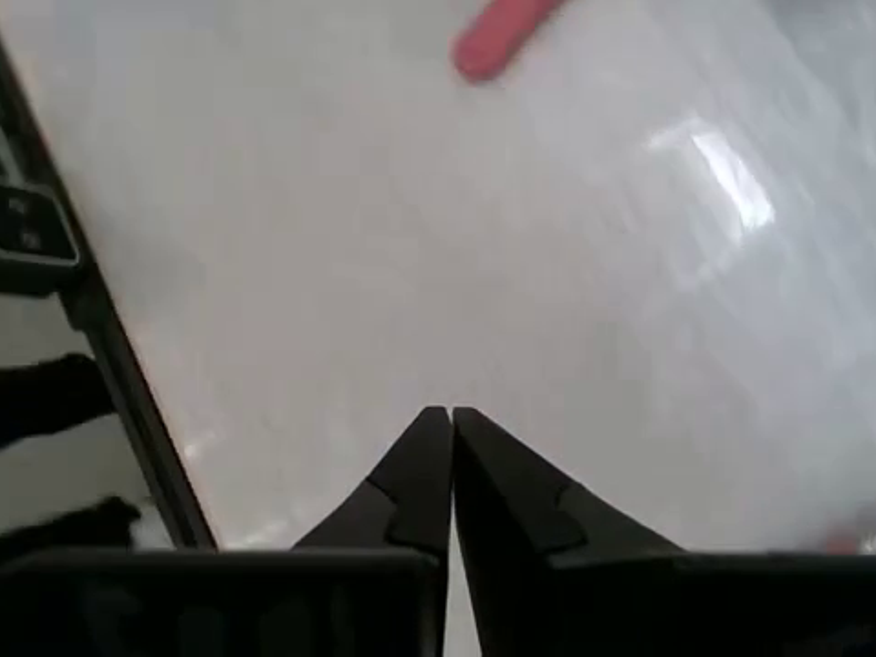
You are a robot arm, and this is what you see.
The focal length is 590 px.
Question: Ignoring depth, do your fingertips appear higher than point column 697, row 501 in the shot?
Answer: yes

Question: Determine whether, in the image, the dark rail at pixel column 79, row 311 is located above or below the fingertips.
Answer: above

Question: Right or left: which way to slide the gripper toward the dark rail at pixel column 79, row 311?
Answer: left

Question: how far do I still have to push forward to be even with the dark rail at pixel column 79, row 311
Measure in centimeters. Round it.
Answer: 17 cm

